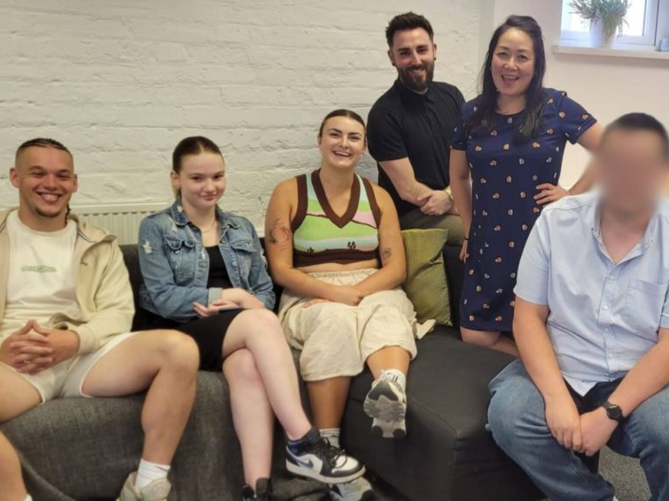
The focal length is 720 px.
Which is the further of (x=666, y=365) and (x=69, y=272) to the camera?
(x=69, y=272)

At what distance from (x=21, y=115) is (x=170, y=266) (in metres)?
0.82

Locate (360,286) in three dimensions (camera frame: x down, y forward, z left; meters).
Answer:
(0.12, 2.36, -0.08)

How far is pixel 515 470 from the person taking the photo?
1845mm

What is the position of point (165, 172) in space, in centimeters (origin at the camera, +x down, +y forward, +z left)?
(-30, 275, 65)

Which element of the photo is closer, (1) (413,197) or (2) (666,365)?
(2) (666,365)

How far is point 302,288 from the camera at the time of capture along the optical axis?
7.60 ft

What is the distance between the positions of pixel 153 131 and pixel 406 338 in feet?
4.18

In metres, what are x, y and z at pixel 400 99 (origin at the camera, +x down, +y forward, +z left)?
(-0.58, 2.75, -0.25)

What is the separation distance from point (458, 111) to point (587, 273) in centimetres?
134

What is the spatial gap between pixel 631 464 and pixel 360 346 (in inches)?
37.5

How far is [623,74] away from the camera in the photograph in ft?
12.2

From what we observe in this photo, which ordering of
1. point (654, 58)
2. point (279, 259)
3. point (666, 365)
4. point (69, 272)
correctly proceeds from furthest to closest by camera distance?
point (654, 58) > point (279, 259) > point (69, 272) > point (666, 365)

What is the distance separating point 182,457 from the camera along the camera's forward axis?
194 cm

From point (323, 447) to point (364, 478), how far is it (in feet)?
0.62

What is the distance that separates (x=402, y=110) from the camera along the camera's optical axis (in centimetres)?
272

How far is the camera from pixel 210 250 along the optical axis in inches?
88.7

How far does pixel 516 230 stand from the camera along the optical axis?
2172 mm

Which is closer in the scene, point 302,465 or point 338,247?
point 302,465

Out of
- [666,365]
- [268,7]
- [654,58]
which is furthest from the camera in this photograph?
[654,58]

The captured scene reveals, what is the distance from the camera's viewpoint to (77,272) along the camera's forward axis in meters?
2.01

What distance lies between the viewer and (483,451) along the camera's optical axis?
1774mm

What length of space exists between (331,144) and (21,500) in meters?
1.41
